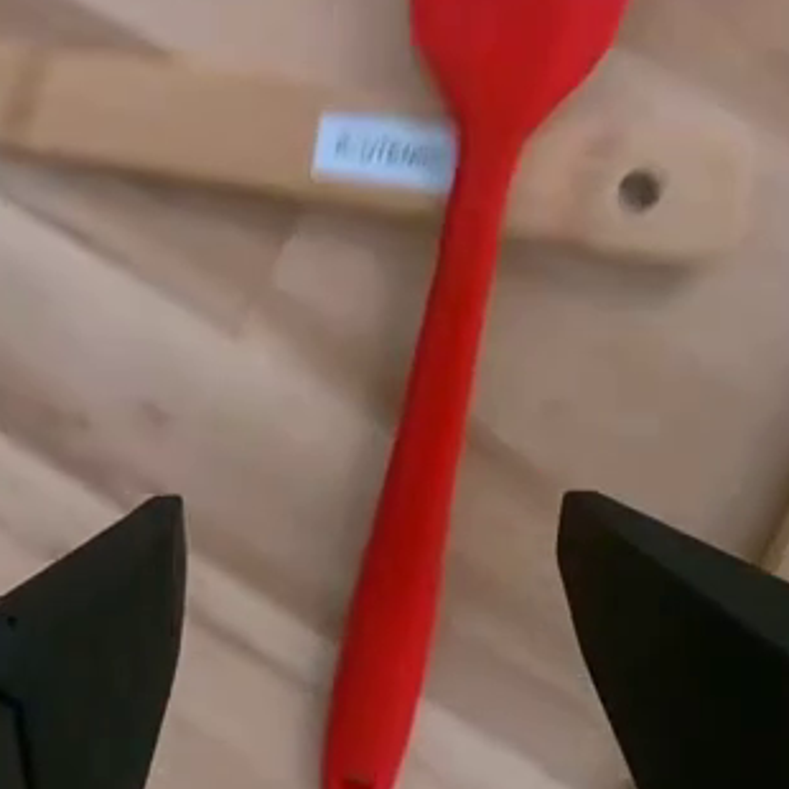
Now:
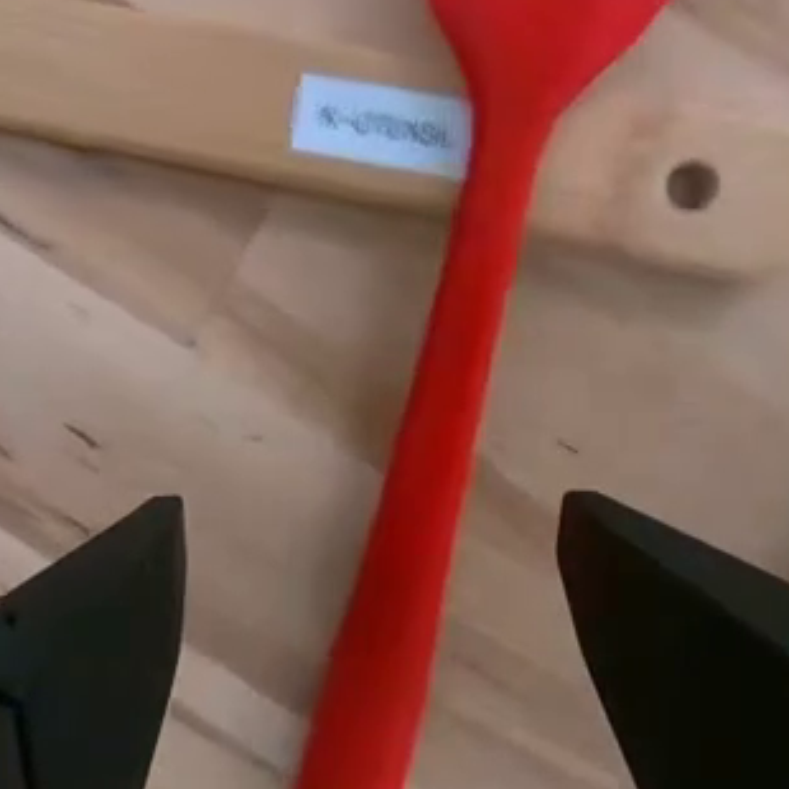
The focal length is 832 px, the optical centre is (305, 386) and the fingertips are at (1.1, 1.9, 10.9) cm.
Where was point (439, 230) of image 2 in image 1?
[433, 235]
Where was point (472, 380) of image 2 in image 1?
[463, 357]
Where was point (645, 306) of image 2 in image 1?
[608, 291]
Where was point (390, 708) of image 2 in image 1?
[404, 643]
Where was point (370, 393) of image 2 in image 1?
[383, 371]
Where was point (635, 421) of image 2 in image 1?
[603, 387]
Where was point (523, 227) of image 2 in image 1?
[500, 230]
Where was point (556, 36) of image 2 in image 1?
[523, 73]
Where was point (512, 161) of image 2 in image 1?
[490, 176]
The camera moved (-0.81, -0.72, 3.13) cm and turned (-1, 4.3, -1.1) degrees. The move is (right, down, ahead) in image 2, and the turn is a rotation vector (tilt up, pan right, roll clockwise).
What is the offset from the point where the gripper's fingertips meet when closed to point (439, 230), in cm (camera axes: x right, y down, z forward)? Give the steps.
Match in image 1: (433, 235)
Lens distortion: small
Without the rotation = (433, 235) rotated by (1, -4.3, 1.1) degrees = (373, 223)
Disparity in x = 373 - 439 = -66 px
Pixels from centre = 373 - 305 = 68 px
Depth = (focal length × move right - pixels from centre × move ahead) / disparity = (832 × (-0.81) - 68 × 3.13) / (-66) = (-673.92 - 212.84) / (-66) = -886.76 / (-66) = 13.4 cm
Right of the camera = (x - centre x) × depth / focal length = (439 - 305) × 13.4 / 832 = 2.2 cm
Down from the camera = (y - centre y) × depth / focal length = (230 - 386) × 13.4 / 832 = -2.5 cm
Offset = (right, down, depth) - fingertips = (2.2, -2.5, 13.4) - (1.1, 1.9, 10.9) = (1.1, -4.4, 2.5) cm
Between the fingers? no
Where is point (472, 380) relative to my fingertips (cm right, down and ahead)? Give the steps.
Match in image 1: (463, 357)
Lens distortion: small
Without the rotation = (463, 357) rotated by (1, -4.3, 1.1) degrees = (400, 345)
Disparity in x = 400 - 472 = -72 px
Pixels from centre = 400 - 305 = 95 px
Depth = (focal length × move right - pixels from centre × move ahead) / disparity = (832 × (-0.81) - 95 × 3.13) / (-72) = (-673.92 - 297.35) / (-72) = -971.27 / (-72) = 13.5 cm
Right of the camera = (x - centre x) × depth / focal length = (472 - 305) × 13.5 / 832 = 2.7 cm
Down from the camera = (y - centre y) × depth / focal length = (380 - 386) × 13.5 / 832 = -0.1 cm
Offset = (right, down, depth) - fingertips = (2.7, -0.1, 13.5) - (1.1, 1.9, 10.9) = (1.6, -2.0, 2.6) cm
Between the fingers? no
